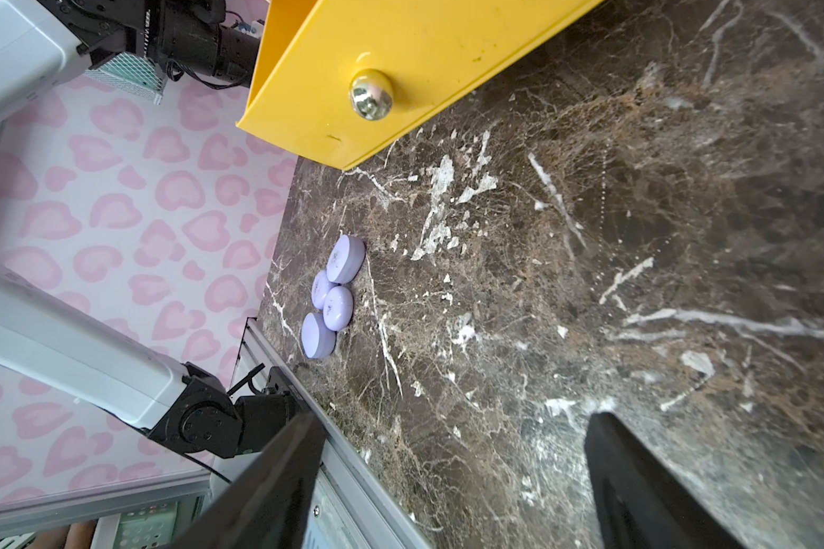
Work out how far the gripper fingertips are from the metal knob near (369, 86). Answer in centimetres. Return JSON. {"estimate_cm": 14.4}
